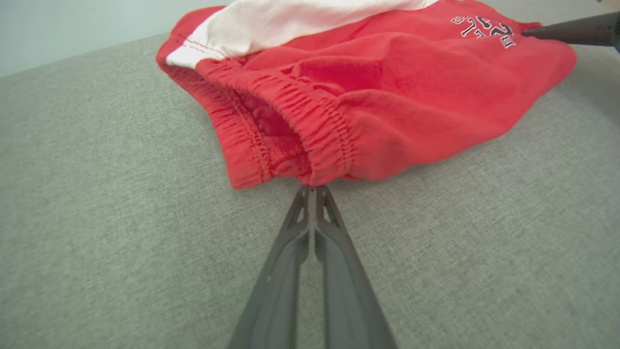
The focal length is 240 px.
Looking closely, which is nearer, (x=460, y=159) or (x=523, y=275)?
(x=523, y=275)

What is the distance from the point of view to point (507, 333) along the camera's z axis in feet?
0.310

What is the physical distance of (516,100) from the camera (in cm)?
13.8

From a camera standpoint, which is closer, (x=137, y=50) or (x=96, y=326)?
(x=96, y=326)

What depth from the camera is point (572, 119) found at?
0.160 m

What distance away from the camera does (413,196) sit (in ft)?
0.397

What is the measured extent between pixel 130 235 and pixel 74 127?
93 millimetres

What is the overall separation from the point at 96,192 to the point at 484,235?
19.5 cm

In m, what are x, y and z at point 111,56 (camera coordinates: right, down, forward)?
(-0.163, -0.092, 0.190)

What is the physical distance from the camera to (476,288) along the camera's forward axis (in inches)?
4.01

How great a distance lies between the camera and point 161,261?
101 mm

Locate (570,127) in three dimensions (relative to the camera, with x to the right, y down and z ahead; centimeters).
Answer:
(18.3, -2.8, 15.6)

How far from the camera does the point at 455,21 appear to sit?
0.634 ft

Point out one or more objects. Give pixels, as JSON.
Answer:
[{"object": "elastic waistband", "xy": [319, 146]}]

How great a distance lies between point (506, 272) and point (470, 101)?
0.092 m

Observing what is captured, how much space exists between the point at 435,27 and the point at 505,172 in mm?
125

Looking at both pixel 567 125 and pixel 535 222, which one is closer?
pixel 535 222

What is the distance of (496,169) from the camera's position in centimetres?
13.2
